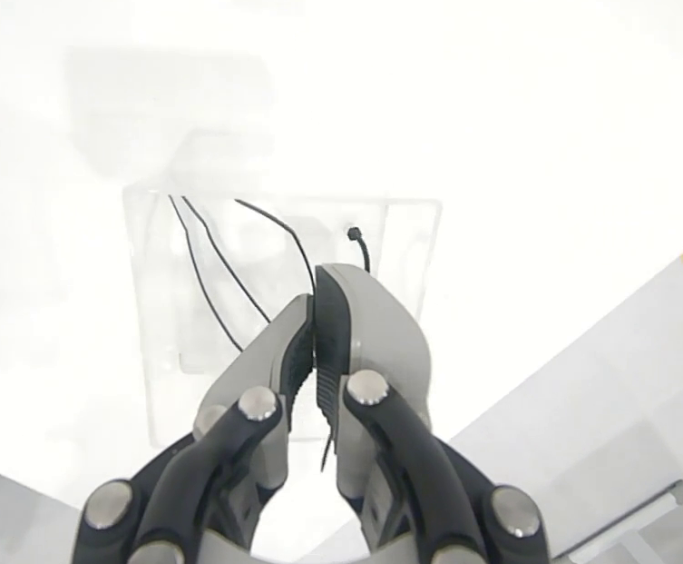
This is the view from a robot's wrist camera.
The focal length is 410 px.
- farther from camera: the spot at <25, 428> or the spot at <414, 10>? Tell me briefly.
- The spot at <25, 428> is more distant.
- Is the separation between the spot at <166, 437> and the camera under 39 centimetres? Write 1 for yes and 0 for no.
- 1
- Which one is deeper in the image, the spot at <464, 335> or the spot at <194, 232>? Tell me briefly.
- The spot at <464, 335> sits farther back.
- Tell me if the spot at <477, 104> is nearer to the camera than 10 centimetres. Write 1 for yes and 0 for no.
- 0
